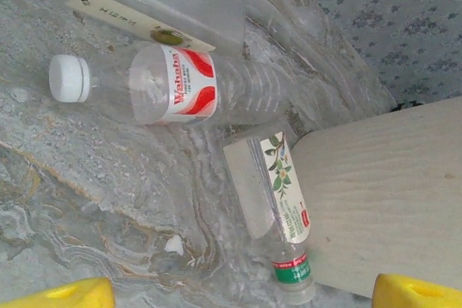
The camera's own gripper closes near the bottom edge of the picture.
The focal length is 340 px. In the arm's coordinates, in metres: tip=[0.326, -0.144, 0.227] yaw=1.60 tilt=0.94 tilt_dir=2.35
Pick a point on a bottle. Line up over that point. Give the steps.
Bottle: pixel (149, 83)
Where the gripper would land: (36, 244)
Offset right in the picture ≈ 0.054 m
Offset up in the picture ≈ 0.120 m
Picture right, in the arm's axes = (cos(yaw), sin(yaw)) = (cos(1.60), sin(1.60)) = (-0.029, 1.000)
Picture up, in the arm's axes = (-sin(yaw), cos(yaw)) = (-1.000, -0.029)
Move = offset right * picture right + offset up * picture up = 0.054 * (-0.029, 1.000) + 0.120 * (-1.000, -0.029) = (-0.122, 0.051) m
Goal = tip + move = (0.326, -0.144) + (-0.122, 0.051) = (0.204, -0.093) m
Distance to move = sqrt((-0.122)^2 + 0.051^2) = 0.132 m
Lined up before moving (within 0.02 m)? 0.132 >= 0.02, so no
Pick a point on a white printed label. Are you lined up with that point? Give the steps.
White printed label: pixel (287, 192)
Where the gripper would land: (36, 244)
Offset right in the picture ≈ 0.212 m
Offset up in the picture ≈ 0.044 m
Picture right, in the arm's axes = (cos(yaw), sin(yaw)) = (cos(1.60), sin(1.60)) = (-0.029, 1.000)
Picture up, in the arm's axes = (-sin(yaw), cos(yaw)) = (-1.000, -0.029)
Move = offset right * picture right + offset up * picture up = 0.212 * (-0.029, 1.000) + 0.044 * (-1.000, -0.029) = (-0.050, 0.211) m
Goal = tip + move = (0.326, -0.144) + (-0.050, 0.211) = (0.276, 0.067) m
Distance to move = sqrt((-0.050)^2 + 0.211^2) = 0.217 m
Lined up (within 0.02 m)? 0.217 >= 0.02, so no
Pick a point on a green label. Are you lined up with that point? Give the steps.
Green label: pixel (293, 271)
Where the gripper would land: (36, 244)
Offset right in the picture ≈ 0.243 m
Offset up in the picture ≈ -0.040 m
Picture right, in the arm's axes = (cos(yaw), sin(yaw)) = (cos(1.60), sin(1.60)) = (-0.029, 1.000)
Picture up, in the arm's axes = (-sin(yaw), cos(yaw)) = (-1.000, -0.029)
Move = offset right * picture right + offset up * picture up = 0.243 * (-0.029, 1.000) + (-0.040) * (-1.000, -0.029) = (0.033, 0.244) m
Goal = tip + move = (0.326, -0.144) + (0.033, 0.244) = (0.359, 0.100) m
Distance to move = sqrt(0.033^2 + 0.244^2) = 0.246 m
Lined up (within 0.02 m)? 0.246 >= 0.02, so no
